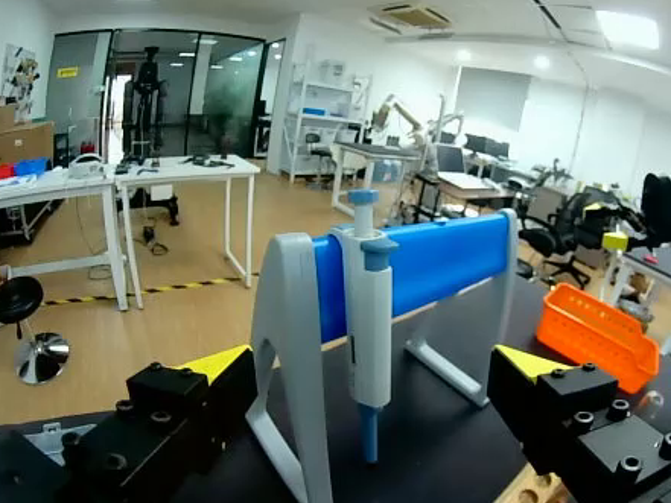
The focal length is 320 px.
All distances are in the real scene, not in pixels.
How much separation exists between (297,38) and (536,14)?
3.21 metres

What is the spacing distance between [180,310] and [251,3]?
14.107 ft

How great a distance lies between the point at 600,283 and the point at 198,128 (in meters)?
6.22

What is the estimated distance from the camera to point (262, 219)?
10.117 feet

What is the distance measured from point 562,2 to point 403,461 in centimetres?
334.6

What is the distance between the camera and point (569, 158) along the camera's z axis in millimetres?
3979

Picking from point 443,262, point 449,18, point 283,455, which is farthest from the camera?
point 449,18

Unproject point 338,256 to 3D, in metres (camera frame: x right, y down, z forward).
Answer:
(0.002, 0.003, 0.201)

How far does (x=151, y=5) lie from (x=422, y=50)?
4653mm

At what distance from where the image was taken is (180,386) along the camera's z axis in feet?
0.24

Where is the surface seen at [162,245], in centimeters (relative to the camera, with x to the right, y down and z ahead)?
(-136.6, -3.0, 228.1)

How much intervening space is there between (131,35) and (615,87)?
7.54 m

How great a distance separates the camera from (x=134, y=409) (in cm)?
6.9

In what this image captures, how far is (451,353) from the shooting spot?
1.665 ft

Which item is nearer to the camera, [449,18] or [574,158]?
[449,18]

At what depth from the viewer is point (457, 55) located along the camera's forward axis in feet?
14.75

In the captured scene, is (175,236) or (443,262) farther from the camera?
(175,236)

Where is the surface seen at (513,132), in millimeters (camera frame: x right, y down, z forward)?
(3088, -2073, 4770)

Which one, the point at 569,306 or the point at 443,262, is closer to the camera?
the point at 443,262

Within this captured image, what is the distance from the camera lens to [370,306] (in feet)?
0.61

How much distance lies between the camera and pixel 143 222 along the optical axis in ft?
8.53

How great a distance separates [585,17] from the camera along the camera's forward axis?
170.2cm

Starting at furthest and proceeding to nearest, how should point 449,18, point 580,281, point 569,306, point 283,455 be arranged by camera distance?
1. point 449,18
2. point 580,281
3. point 569,306
4. point 283,455
